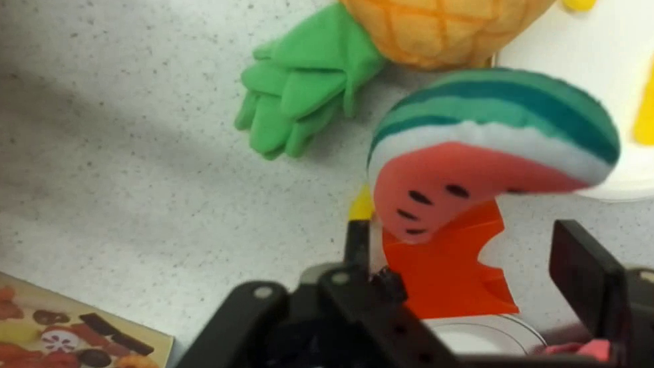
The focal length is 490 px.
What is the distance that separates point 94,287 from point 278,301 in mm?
235

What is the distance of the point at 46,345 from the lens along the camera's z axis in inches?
10.79

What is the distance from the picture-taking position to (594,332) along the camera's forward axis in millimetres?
131

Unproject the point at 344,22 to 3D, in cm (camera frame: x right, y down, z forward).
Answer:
(0.7, -6.7, 20.3)

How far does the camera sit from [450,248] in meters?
0.27

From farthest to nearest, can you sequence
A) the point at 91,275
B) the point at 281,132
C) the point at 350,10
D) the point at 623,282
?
the point at 91,275 > the point at 281,132 > the point at 350,10 > the point at 623,282

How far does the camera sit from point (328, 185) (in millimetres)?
280

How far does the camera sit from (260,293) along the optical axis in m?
0.12

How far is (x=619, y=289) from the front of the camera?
0.374ft

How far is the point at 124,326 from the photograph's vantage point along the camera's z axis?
31.1 centimetres

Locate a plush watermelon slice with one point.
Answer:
[472, 172]

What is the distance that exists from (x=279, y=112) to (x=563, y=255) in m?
0.13

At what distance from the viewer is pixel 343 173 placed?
0.28 m

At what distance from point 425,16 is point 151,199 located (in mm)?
186

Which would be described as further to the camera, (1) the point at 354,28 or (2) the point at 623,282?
(1) the point at 354,28

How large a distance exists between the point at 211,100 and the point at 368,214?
0.334 feet

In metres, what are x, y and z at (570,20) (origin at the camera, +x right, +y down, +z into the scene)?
(0.122, -0.082, 0.237)

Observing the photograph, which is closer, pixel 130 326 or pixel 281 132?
pixel 281 132
